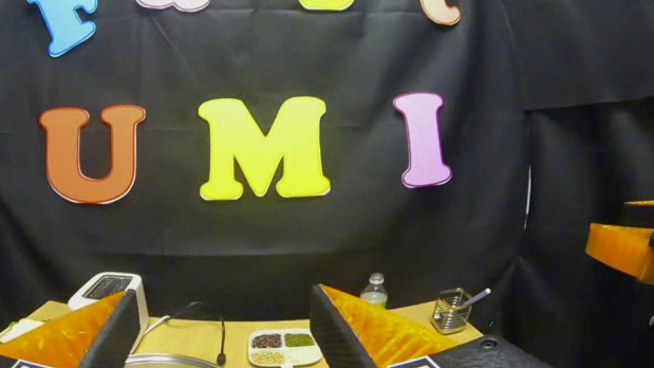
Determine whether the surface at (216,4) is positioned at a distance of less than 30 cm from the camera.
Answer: No
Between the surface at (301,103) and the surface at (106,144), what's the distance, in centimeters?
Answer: 53.4 cm
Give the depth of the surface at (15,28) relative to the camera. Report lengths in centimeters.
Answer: 58.9 cm
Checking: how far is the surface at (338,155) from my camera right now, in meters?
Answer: 0.894 m
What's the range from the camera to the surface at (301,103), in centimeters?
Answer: 85.9 cm
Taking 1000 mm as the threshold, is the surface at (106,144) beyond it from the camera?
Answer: No
